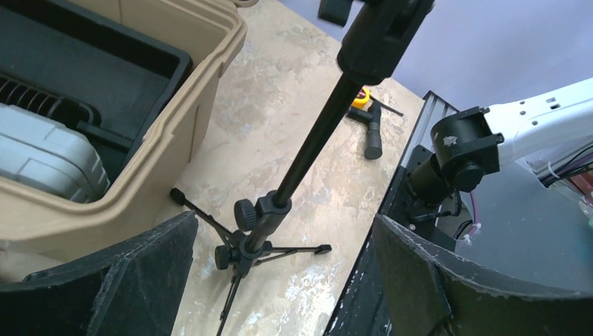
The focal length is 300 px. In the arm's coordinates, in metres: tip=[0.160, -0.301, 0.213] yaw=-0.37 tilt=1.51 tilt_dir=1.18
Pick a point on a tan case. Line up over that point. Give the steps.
Tan case: at (60, 229)
Spot straight below the gripper: (233, 302)
Gap right in the image: about -0.100 m
Gap up in the image: about -0.009 m (measured in the arm's xy plane; from this camera angle, the point appears above the landing spot)
Image right, in the arm's axes = (cos(yaw), sin(yaw)) = (cos(-0.37), sin(-0.37)) = (0.932, -0.362)
Image up, in the arm's axes = (-sin(yaw), cos(yaw)) = (0.362, 0.932)
Move = gap right * image right + gap up * image up = -0.100 * (0.932, -0.362) + (-0.009) * (0.362, 0.932) = (-0.096, 0.028) m
Target = tip + move = (0.160, -0.301) + (-0.096, 0.028) = (0.064, -0.273) m
Distance to move = sqrt((-0.096)^2 + 0.028^2) = 0.100 m
Already lined up (within 0.02 m)? 0.100 >= 0.02, so no
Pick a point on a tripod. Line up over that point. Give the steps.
Tripod: at (388, 21)
Spot straight below the gripper: (233, 302)
Gap right in the image: about 0.006 m
Gap up in the image: about 0.025 m
Image right, in the arm's axes = (cos(yaw), sin(yaw)) = (cos(-0.37), sin(-0.37)) = (0.932, -0.362)
Image up, in the arm's axes = (-sin(yaw), cos(yaw)) = (0.362, 0.932)
Move = gap right * image right + gap up * image up = 0.006 * (0.932, -0.362) + 0.025 * (0.362, 0.932) = (0.015, 0.021) m
Target = tip + move = (0.160, -0.301) + (0.015, 0.021) = (0.175, -0.280) m
Distance to move = sqrt(0.015^2 + 0.021^2) = 0.026 m
Already lined up (within 0.02 m)? 0.026 >= 0.02, so no
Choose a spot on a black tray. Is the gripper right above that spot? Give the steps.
Black tray: at (70, 52)
Spot straight below the gripper: (233, 302)
Gap right in the image: about -0.208 m
Gap up in the image: about 0.216 m
Image right, in the arm's axes = (cos(yaw), sin(yaw)) = (cos(-0.37), sin(-0.37)) = (0.932, -0.362)
Image up, in the arm's axes = (-sin(yaw), cos(yaw)) = (0.362, 0.932)
Move = gap right * image right + gap up * image up = -0.208 * (0.932, -0.362) + 0.216 * (0.362, 0.932) = (-0.116, 0.277) m
Target = tip + move = (0.160, -0.301) + (-0.116, 0.277) = (0.044, -0.024) m
Distance to move = sqrt((-0.116)^2 + 0.277^2) = 0.300 m
Lined up (within 0.02 m)? 0.300 >= 0.02, so no
